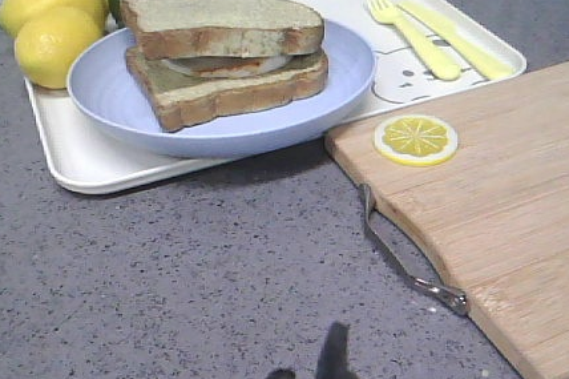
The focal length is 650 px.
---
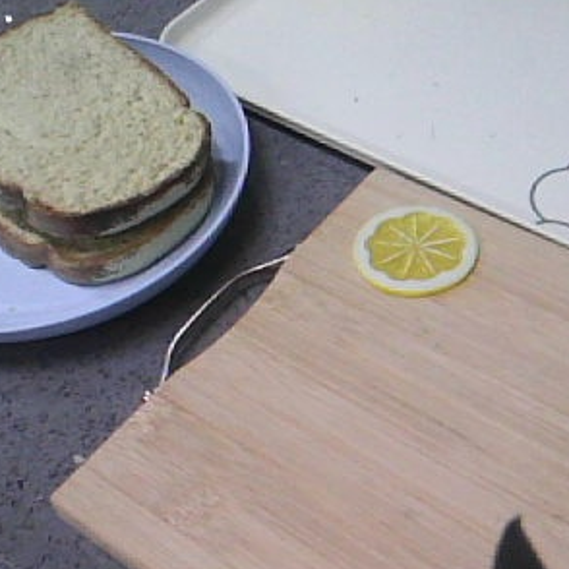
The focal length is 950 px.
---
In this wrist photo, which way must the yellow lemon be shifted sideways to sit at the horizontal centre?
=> left
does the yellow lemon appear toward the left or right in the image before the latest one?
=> left
